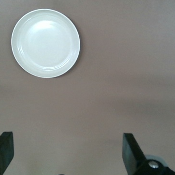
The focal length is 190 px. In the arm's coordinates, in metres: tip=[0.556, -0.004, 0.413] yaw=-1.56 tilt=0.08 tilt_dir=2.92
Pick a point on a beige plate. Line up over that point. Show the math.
Beige plate: at (45, 42)
Going straight down, the gripper lands at: (79, 63)
Error right in the picture ≈ -0.099 m
Error up in the picture ≈ 0.063 m
Picture right, in the arm's axes = (cos(yaw), sin(yaw)) = (cos(-1.56), sin(-1.56)) = (0.011, -1.000)
Picture up, in the arm's axes = (-sin(yaw), cos(yaw)) = (1.000, 0.011)
Move = error right × picture right + error up × picture up = -0.099 × (0.011, -1.000) + 0.063 × (1.000, 0.011) = (0.062, 0.100) m
New position = tip + move = (0.556, -0.004) + (0.062, 0.100) = (0.618, 0.096) m
Distance to move = √(0.062² + 0.100²) = 0.118 m
Lined up before the move (within 0.02 m)? 0.118 ≥ 0.02, so no
